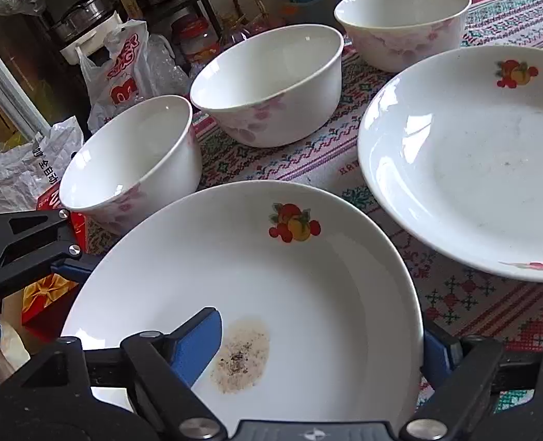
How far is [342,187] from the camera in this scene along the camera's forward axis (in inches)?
9.04

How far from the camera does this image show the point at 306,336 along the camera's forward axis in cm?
15.5

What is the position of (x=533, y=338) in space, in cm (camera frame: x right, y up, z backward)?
(11.2, -5.1, -13.3)

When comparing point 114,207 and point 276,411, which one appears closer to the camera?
point 276,411

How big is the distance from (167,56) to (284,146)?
1.03 meters

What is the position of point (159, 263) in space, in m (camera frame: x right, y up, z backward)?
(-0.060, -0.022, -0.197)

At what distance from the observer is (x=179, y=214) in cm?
19.8

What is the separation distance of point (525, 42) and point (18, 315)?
27.73 inches

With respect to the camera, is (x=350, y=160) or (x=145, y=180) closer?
(x=145, y=180)

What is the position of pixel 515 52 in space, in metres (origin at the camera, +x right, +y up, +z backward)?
(0.163, 0.118, -0.208)

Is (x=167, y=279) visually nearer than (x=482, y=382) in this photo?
No

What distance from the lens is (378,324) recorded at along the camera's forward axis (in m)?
0.13

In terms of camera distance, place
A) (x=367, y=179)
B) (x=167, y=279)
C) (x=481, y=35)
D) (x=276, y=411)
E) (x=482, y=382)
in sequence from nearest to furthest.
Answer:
(x=482, y=382), (x=276, y=411), (x=367, y=179), (x=167, y=279), (x=481, y=35)

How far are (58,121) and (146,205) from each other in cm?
118.3

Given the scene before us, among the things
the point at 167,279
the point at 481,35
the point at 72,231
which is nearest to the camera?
the point at 167,279

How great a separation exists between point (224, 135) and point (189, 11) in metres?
1.44

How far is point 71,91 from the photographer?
1233 mm

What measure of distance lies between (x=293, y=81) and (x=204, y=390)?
23.4 centimetres

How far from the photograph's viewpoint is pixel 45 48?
45.89 inches

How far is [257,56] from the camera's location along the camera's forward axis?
295 mm

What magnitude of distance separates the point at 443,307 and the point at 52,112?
1.34 m

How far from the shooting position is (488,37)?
0.28m

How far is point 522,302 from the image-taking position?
0.476 ft
